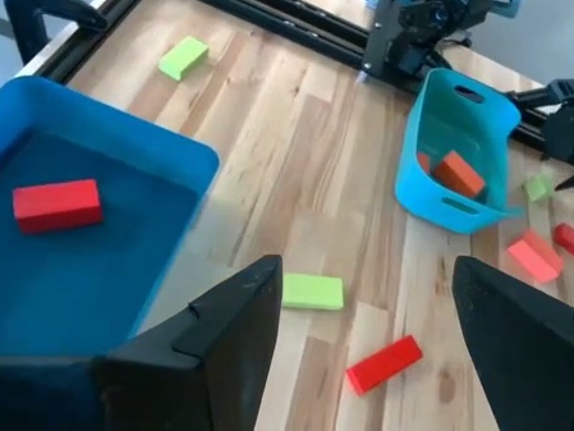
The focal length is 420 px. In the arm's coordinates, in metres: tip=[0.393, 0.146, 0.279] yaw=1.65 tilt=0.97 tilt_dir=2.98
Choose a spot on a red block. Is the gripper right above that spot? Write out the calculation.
Red block: at (58, 206)
Spot straight below the gripper: (238, 412)
Offset right in the picture: about -0.171 m
Offset up in the picture: about 0.142 m
Picture right, in the arm's axes = (cos(yaw), sin(yaw)) = (cos(1.65), sin(1.65)) = (-0.079, 0.997)
Picture up, in the arm's axes = (-sin(yaw), cos(yaw)) = (-0.997, -0.079)
Move = offset right * picture right + offset up * picture up = -0.171 * (-0.079, 0.997) + 0.142 * (-0.997, -0.079) = (-0.128, -0.182) m
New position = tip + move = (0.393, 0.146) + (-0.128, -0.182) = (0.265, -0.036) m
Distance to move = sqrt((-0.128)^2 + (-0.182)^2) = 0.223 m
Lined up (within 0.02 m)? 0.223 >= 0.02, so no
